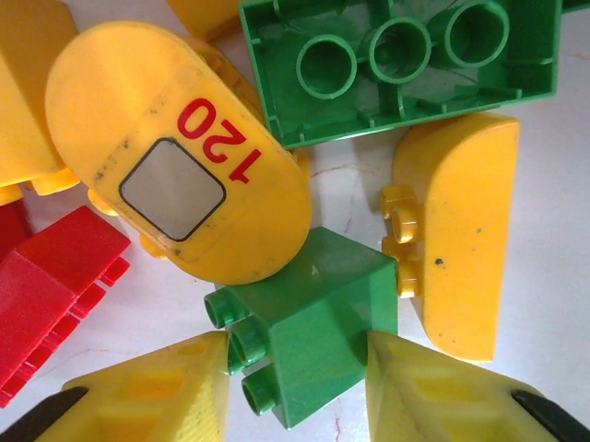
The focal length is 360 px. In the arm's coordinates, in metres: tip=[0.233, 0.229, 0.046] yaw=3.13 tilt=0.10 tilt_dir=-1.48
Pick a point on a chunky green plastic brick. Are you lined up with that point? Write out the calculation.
Chunky green plastic brick: at (300, 322)
Going straight down, the gripper lands at: (298, 350)
Gap right in the picture ≈ 0.000 m
Gap up in the picture ≈ 0.015 m
Picture right, in the arm's axes = (cos(yaw), sin(yaw)) = (cos(3.13), sin(3.13)) = (-1.000, 0.012)
Picture up, in the arm's axes = (-sin(yaw), cos(yaw)) = (-0.012, -1.000)
Move = gap right · picture right + gap up · picture up = 0.000 · (-1.000, 0.012) + 0.015 · (-0.012, -1.000) = (0.000, -0.015) m
New position = tip + move = (0.233, 0.229) + (0.000, -0.015) = (0.233, 0.214) m
Distance to move = √(0.000² + (-0.015)²) = 0.015 m
Lined up (within 0.02 m)? 0.015 < 0.02, so yes
